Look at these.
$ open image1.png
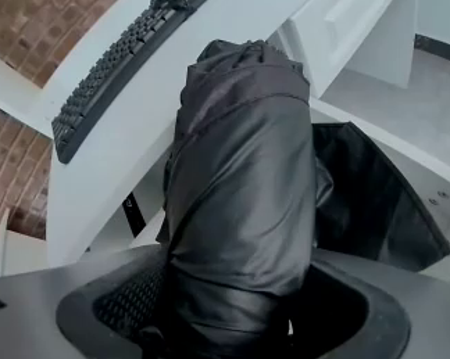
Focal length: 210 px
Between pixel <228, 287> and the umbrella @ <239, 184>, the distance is 4.4 centimetres.
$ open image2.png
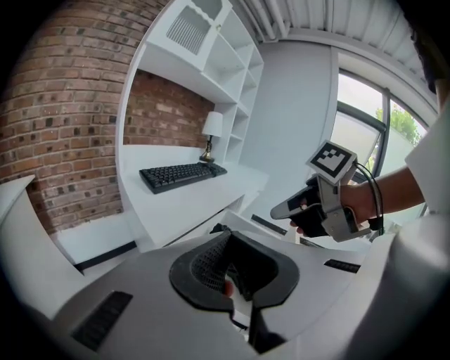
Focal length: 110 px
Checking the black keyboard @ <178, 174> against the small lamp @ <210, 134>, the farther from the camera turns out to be the small lamp.
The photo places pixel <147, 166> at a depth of 43.2 centimetres.
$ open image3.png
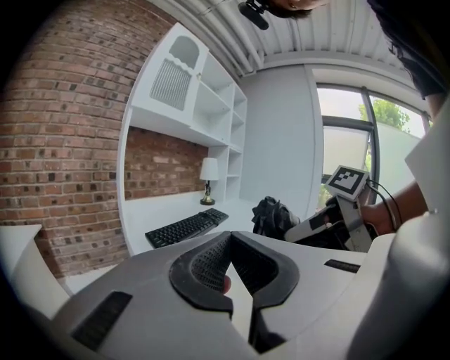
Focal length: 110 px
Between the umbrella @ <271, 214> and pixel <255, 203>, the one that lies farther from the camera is pixel <255, 203>.
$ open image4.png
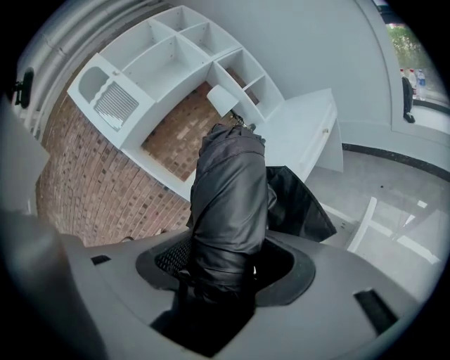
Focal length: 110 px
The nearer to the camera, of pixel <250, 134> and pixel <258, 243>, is pixel <258, 243>.
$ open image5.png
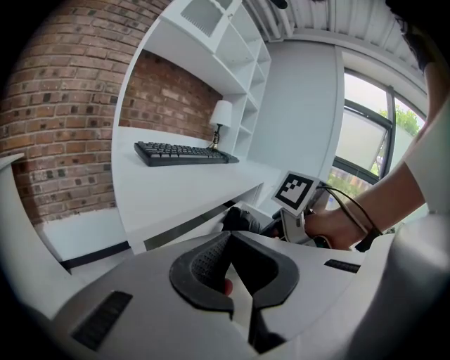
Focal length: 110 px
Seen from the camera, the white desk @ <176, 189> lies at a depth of 14.3 centimetres.
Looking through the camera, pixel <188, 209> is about 11.1 centimetres away.
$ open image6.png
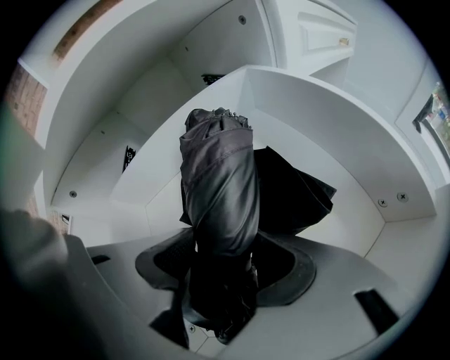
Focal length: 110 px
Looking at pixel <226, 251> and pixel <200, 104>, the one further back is pixel <200, 104>.
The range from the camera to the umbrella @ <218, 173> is 9.9 centimetres.
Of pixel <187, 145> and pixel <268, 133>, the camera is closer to pixel <187, 145>.
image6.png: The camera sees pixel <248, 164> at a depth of 10.3 centimetres.
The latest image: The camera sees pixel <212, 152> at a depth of 10.2 centimetres.
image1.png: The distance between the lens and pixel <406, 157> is 17.1 centimetres.
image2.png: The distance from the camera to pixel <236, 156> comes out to 111.8 centimetres.
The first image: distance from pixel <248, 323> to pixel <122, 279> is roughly 5.5 centimetres
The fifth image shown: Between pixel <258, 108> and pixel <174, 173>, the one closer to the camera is pixel <174, 173>.
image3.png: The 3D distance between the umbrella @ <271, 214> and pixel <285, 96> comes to 159.9 centimetres.
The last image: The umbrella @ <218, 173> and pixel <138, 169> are 15.2 centimetres apart.
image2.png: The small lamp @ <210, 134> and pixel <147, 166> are 48.4 centimetres apart.
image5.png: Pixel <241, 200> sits 43.9 centimetres from the camera.
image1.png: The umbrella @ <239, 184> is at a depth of 9.0 centimetres.
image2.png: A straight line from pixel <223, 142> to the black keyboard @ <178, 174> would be 57.0 centimetres long.
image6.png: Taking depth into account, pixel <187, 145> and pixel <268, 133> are 12.3 centimetres apart.
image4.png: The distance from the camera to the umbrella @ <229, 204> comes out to 8.8 centimetres.
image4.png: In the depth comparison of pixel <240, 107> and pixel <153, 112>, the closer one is pixel <153, 112>.
